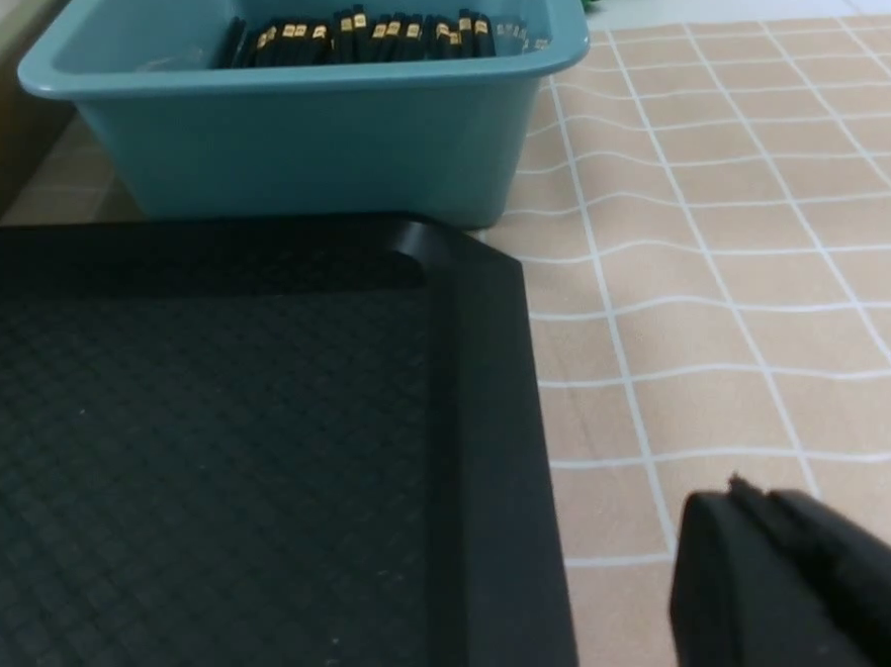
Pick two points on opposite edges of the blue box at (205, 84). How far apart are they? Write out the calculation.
True size: about 20.1 cm
Endpoints: (22, 84), (538, 84)
Size in pixels = 538 - 22 = 516 px
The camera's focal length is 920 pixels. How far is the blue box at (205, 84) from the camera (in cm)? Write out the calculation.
Distance = focal length * true size / size in pixels = 920 * 20.1 / 516 = 35.8 cm
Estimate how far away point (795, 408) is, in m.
0.320
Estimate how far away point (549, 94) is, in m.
0.525
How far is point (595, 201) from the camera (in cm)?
43.5
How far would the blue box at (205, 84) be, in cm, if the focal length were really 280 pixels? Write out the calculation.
Distance = focal length * true size / size in pixels = 280 * 20.1 / 516 = 10.9 cm
